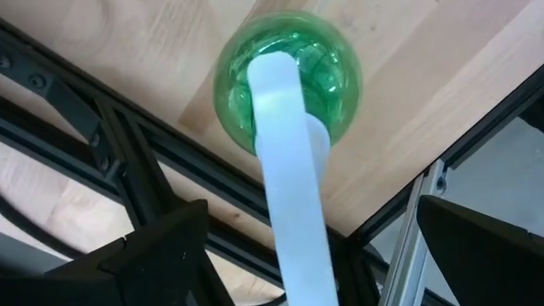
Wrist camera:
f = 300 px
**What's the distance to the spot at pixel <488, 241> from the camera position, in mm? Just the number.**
72

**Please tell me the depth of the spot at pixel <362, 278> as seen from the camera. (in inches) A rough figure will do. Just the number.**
9

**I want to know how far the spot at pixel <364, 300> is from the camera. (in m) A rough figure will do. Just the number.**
0.22

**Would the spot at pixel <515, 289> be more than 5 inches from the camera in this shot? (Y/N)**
N

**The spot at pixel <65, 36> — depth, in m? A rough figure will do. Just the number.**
0.20

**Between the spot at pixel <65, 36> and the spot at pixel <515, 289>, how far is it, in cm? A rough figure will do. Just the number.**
26

